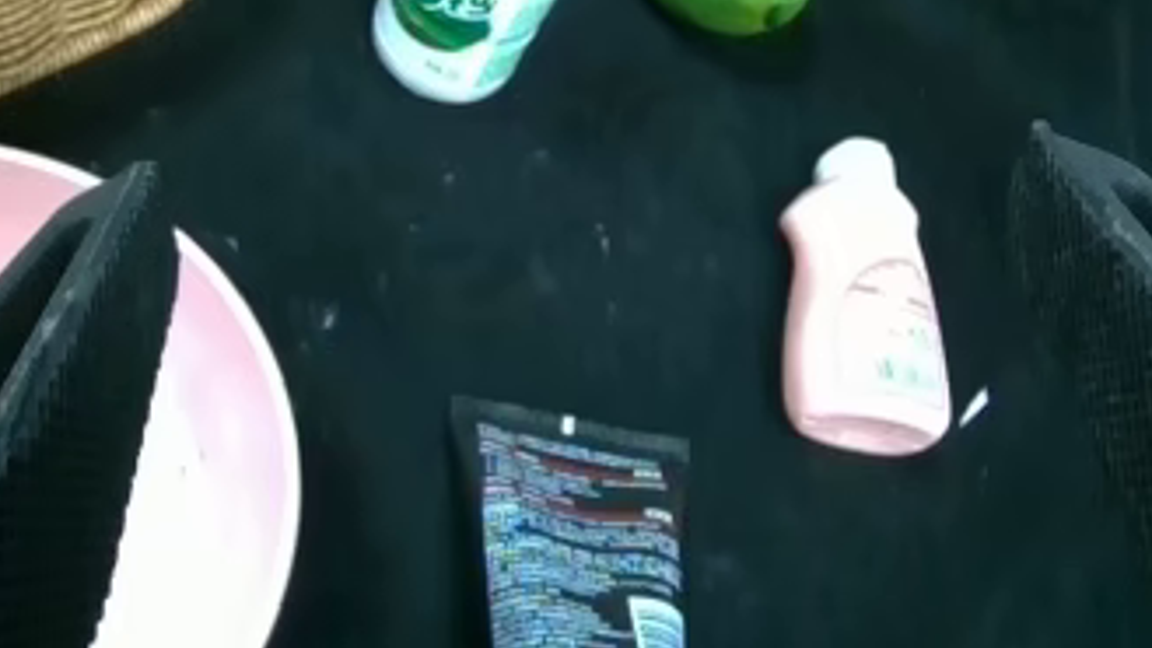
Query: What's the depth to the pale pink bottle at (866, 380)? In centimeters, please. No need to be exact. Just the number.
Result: 35
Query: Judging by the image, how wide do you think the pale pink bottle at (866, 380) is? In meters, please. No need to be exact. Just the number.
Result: 0.05
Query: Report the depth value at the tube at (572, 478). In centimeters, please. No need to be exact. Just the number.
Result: 32
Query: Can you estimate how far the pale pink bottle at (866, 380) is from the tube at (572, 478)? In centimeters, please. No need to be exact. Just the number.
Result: 10
